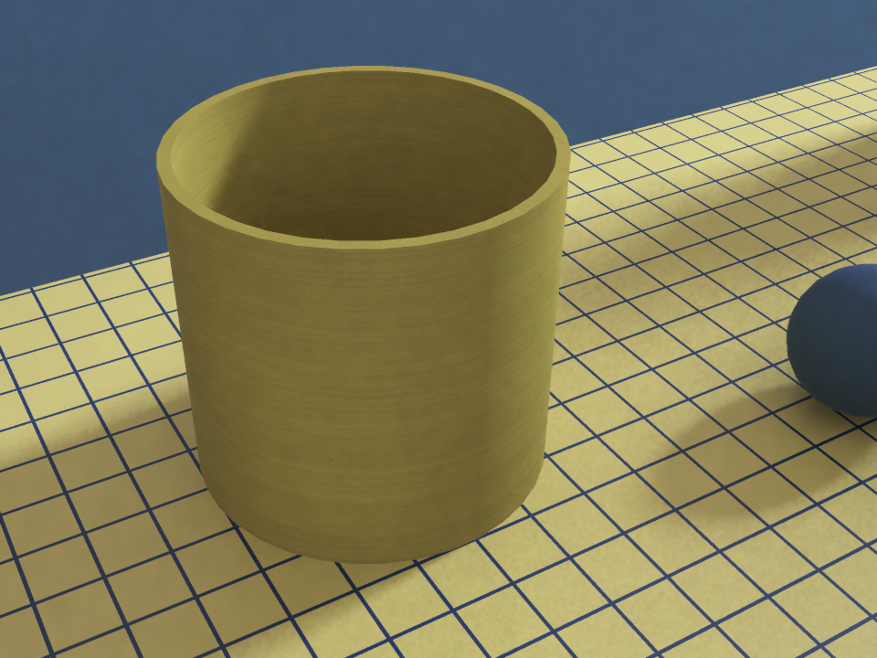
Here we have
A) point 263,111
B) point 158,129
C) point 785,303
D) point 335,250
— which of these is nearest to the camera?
point 335,250

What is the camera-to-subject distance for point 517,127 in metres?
0.263

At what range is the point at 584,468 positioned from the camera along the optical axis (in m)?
0.280

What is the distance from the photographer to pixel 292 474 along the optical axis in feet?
0.790

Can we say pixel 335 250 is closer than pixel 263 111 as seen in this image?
Yes

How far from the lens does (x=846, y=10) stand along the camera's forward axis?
987 millimetres

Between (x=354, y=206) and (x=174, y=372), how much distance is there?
69mm

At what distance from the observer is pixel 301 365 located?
22.2 centimetres

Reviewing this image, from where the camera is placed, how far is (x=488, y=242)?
214mm

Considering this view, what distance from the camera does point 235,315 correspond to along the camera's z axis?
22.3 centimetres

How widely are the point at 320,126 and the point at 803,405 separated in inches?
5.80

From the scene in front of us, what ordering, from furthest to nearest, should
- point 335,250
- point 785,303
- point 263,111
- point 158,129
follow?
point 158,129 → point 785,303 → point 263,111 → point 335,250

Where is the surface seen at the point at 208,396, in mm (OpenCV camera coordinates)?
(-50, 15, 245)

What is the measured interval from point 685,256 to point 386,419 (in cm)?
16.8

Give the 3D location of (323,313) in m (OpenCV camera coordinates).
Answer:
(-0.022, -0.003, 0.214)

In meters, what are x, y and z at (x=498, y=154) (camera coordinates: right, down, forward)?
(0.015, -0.042, 0.273)

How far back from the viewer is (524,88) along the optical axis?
84.5 centimetres

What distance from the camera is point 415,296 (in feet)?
0.699

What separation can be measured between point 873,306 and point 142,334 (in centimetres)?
19.8

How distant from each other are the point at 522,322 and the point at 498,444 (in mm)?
31

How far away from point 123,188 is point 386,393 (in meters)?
0.538
